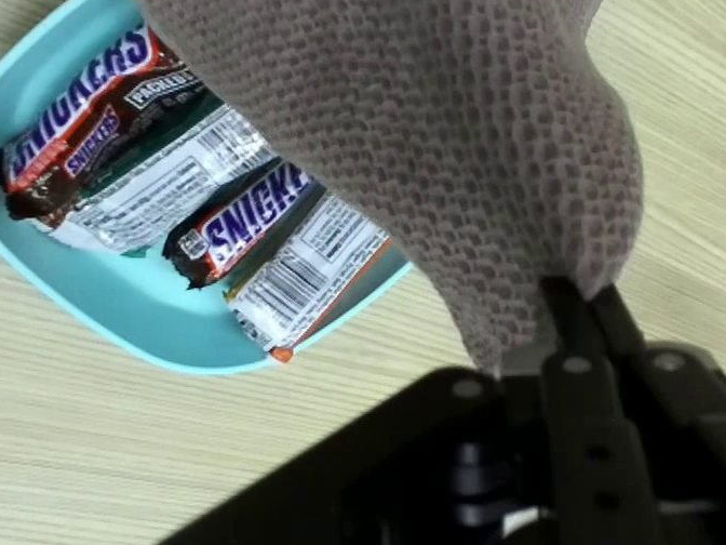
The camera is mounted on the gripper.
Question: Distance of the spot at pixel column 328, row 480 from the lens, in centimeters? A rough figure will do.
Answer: ~10cm

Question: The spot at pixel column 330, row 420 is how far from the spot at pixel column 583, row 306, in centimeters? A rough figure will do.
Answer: ~34cm

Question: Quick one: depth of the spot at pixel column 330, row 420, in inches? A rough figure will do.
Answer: ~18in

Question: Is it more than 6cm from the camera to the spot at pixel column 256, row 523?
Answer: Yep

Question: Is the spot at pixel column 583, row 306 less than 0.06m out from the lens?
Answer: Nope

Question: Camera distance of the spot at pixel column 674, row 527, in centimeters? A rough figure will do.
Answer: ~9cm

